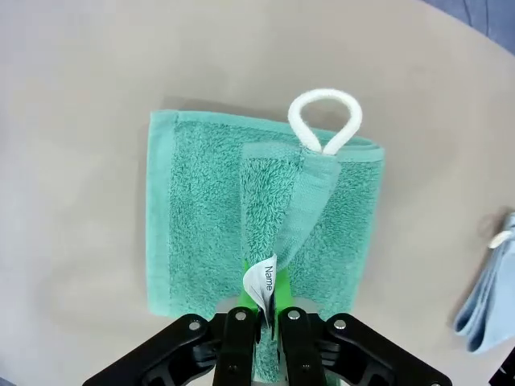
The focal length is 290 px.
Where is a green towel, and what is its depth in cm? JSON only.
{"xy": [228, 176], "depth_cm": 20.1}
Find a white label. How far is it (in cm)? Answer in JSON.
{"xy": [260, 277], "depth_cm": 12.5}
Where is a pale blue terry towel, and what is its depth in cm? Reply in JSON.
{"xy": [485, 319], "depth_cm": 26.5}
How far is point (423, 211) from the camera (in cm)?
23.8
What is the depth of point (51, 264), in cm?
23.4
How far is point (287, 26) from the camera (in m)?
0.184
